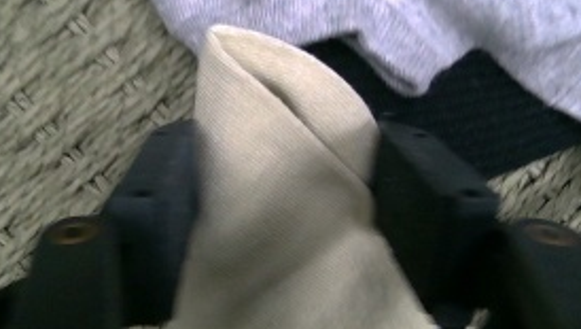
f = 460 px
how far the spot at 382,11 from the spot at 478,149
(Unit: cm) A rough figure will do.
5 centimeters

What's the depth to the spot at 382,11 in cm? A rough figure will do.
11 centimeters

Work out how far the light grey sock at 463,1 is from the camera's viewpoint. (Unit: cm) A rough figure will do.
11 centimeters

Looking at this photo, what's the depth of the cream sock at 289,255 in cm? A rough figure will do.
10 centimeters

I need the actual distance from the spot at 202,325 to the light grey sock at 463,1, not the on-screen one. (Unit: cm) A rough figure will do.
9 centimeters

Which is more close to camera, the spot at 270,274 or the spot at 478,149?
The spot at 270,274

How far is the spot at 238,18 from me, looking through this camera in cm? A rough figure will do.
10 centimeters

